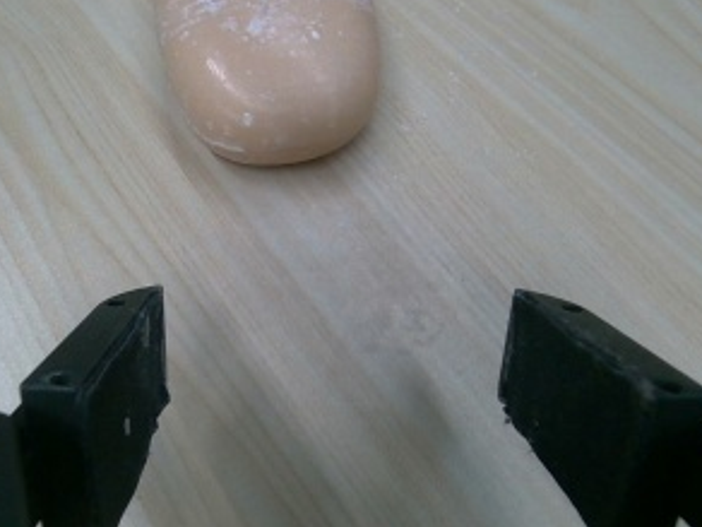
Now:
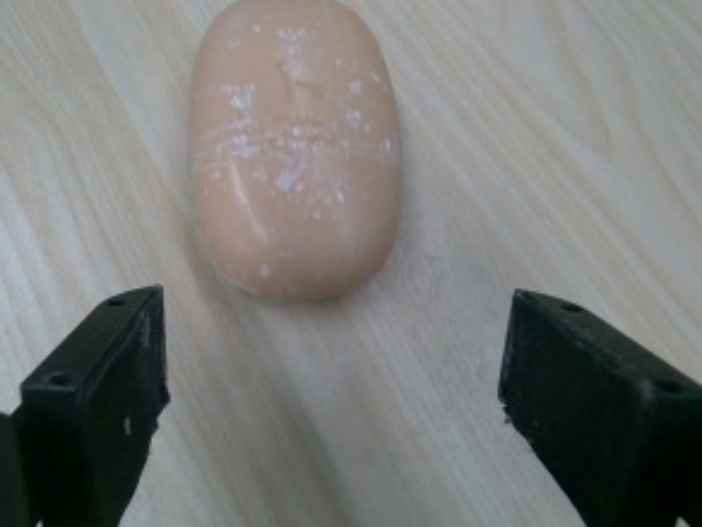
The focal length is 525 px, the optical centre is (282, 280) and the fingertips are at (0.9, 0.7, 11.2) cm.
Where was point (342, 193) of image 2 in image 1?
[317, 32]
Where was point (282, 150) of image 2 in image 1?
[250, 0]
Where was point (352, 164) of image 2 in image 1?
[323, 5]
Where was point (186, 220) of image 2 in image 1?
[162, 111]
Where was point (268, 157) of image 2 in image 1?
[236, 8]
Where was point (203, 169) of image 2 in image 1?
[172, 35]
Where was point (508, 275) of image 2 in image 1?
[505, 126]
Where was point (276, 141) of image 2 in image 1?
out of view
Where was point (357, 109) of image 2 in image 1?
out of view
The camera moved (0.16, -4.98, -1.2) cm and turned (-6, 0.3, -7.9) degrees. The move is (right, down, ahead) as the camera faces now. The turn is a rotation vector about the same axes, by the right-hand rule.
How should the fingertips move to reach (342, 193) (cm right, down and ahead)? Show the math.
Match in image 1: (317, 32)
Lens distortion: small
With the camera's turn undone = (317, 32) rotated by (6, -0.3, 7.9) degrees = (356, -31)
Disparity in y = -31 - 193 = -224 px
Pixels from centre = -31 - 280 = -311 px
Depth = (focal length · move down - pixels from centre · move ahead) / disparity = (525 · (-4.98) - (-311) · (-1.2)) / (-224) = (-2614.5 - 373.2) / (-224) = -2987.7 / (-224) = 13.3 cm
Right of the camera = (x - centre x) · depth / focal length = (342 - 282) · 13.3 / 525 = 1.5 cm
Down from the camera = (y - centre y) · depth / focal length = (193 - 280) · 13.3 / 525 = -2.2 cm
From the fingertips = (right, down, depth) - fingertips = (1.5, -2.2, 13.3) - (0.9, 0.7, 11.2) = (0.6, -2.9, 2.1) cm
Would closing now pinch that exact spot? no
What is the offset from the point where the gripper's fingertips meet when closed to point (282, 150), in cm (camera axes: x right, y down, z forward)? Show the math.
Match in image 1: (250, 0)
Lens distortion: small
With the camera's turn undone = (250, 0) rotated by (6, -0.3, 7.9) degrees = (290, -77)
Disparity in y = -77 - 150 = -227 px
Pixels from centre = -77 - 280 = -357 px
Depth = (focal length · move down - pixels from centre · move ahead) / disparity = (525 · (-4.98) - (-357) · (-1.2)) / (-227) = (-2614.5 - 428.4) / (-227) = -3042.9 / (-227) = 13.4 cm
Right of the camera = (x - centre x) · depth / focal length = (282 - 282) · 13.4 / 525 = 0.0 cm
Down from the camera = (y - centre y) · depth / focal length = (150 - 280) · 13.4 / 525 = -3.3 cm
From the fingertips = (right, down, depth) - fingertips = (0.0, -3.3, 13.4) - (0.9, 0.7, 11.2) = (-0.9, -4.0, 2.2) cm
Would closing now pinch that exact spot? no
